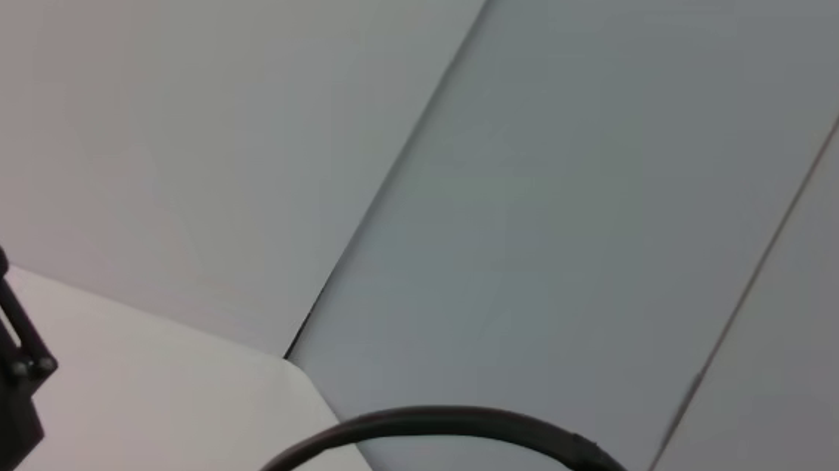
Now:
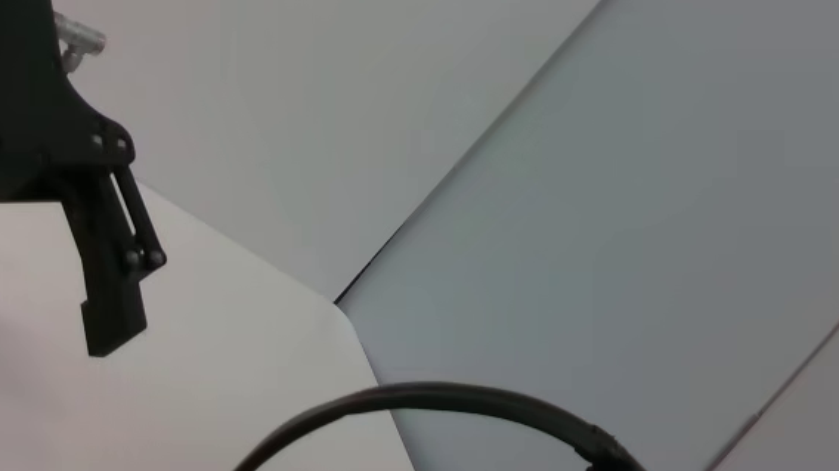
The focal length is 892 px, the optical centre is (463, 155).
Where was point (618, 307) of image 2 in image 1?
[555, 301]
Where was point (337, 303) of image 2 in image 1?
[287, 357]
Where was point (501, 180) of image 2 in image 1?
[423, 202]
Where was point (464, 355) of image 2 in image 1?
[420, 379]
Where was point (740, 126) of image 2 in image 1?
[633, 106]
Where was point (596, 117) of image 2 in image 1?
[500, 123]
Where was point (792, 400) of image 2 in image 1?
[728, 354]
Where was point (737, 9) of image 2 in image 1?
out of view
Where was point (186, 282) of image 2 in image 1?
[128, 369]
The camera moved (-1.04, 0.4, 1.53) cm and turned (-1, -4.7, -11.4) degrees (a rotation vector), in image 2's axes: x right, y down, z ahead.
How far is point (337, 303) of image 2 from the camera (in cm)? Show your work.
In image 1: (287, 357)
Lens distortion: small
Without the rotation = (287, 357) rotated by (1, 4.7, 11.4) degrees = (328, 307)
Disparity in x = 328 - 337 = -9 px, too small to triangulate
Depth ~ 85.1 cm
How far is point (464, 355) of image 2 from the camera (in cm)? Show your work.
In image 1: (420, 379)
Lens distortion: small
Without the rotation = (420, 379) rotated by (1, 4.7, 11.4) degrees = (451, 356)
Disparity in x = 451 - 464 = -13 px
Pixels from centre = 451 - 463 = -12 px
Depth = (focal length * move right - pixels from centre * move ahead) / disparity = (892 * (-1.04) - (-12) * 1.53) / (-13) = (-927.68 - (-18.36)) / (-13) = -909.32 / (-13) = 69.9 cm
